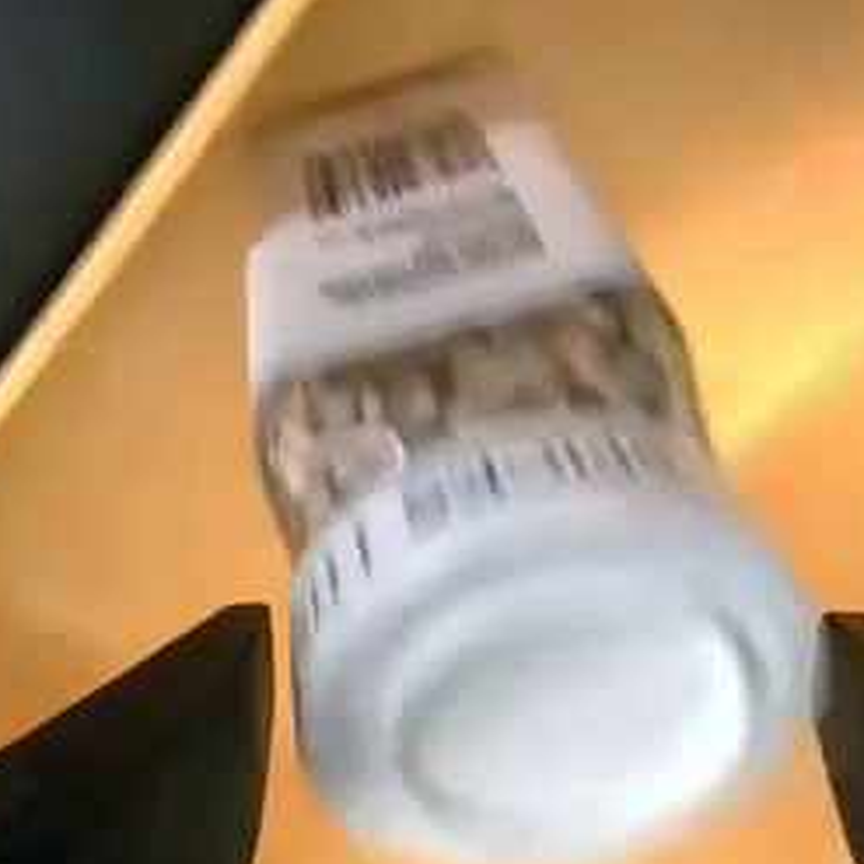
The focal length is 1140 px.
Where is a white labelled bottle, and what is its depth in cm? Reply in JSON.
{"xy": [491, 487], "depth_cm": 8.9}
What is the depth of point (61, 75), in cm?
16.6
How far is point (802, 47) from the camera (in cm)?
17.0
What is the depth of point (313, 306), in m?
0.115
